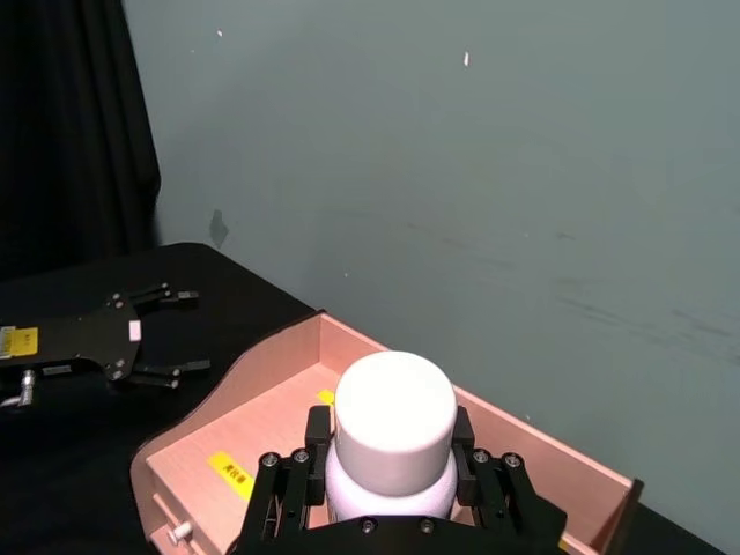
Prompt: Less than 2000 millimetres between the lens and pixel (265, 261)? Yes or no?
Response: Yes

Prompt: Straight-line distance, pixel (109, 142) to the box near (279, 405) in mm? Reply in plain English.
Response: Just about 767 millimetres.

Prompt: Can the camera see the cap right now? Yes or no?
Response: Yes

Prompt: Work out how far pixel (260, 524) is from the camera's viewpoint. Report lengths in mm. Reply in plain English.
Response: 114 millimetres from the camera.

